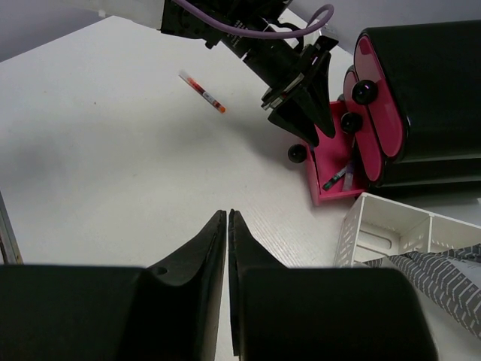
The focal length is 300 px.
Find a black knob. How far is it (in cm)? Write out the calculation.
Position in the image: (364, 90)
Edge pixels: (352, 92), (377, 92)
Size in pixels = 377 − 352 = 25 px
Actual size ≈ 2.9 cm
Distance = focal length × actual size ÷ size in pixels = 300 × 2.9 ÷ 25 = 34.8 cm
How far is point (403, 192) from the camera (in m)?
0.431
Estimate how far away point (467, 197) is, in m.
0.446
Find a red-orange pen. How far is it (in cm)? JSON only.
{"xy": [183, 74], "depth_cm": 60.5}
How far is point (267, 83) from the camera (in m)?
0.401
